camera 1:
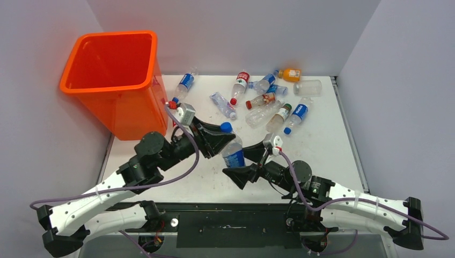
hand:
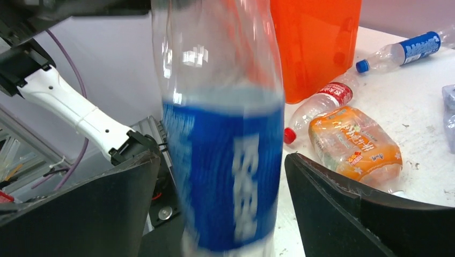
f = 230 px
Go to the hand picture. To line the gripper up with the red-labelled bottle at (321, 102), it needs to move 0.213 meters to the right.
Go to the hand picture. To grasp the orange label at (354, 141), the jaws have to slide right.
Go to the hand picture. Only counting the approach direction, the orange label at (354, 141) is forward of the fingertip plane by 0.150 meters.
